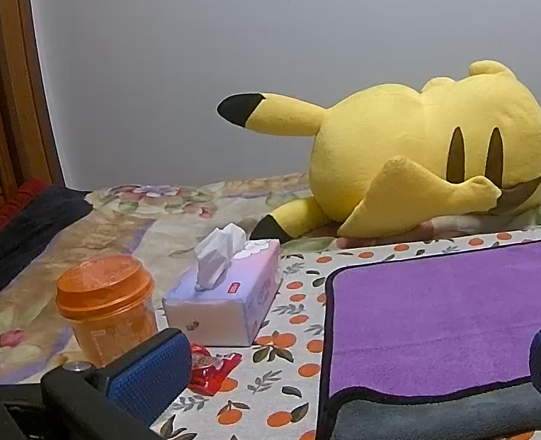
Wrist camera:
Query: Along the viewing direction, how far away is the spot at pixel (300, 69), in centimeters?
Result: 179.9 cm
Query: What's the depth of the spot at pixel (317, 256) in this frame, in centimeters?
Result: 71.9 cm
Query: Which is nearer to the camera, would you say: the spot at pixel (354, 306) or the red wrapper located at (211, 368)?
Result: the red wrapper located at (211, 368)
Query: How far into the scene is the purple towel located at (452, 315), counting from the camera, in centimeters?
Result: 50.3 cm
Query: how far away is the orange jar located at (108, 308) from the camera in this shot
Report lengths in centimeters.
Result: 38.0 cm
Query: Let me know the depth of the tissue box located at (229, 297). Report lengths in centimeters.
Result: 51.7 cm
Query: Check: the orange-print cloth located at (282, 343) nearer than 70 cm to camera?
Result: yes
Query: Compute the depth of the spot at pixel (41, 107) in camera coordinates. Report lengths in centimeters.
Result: 190.6 cm
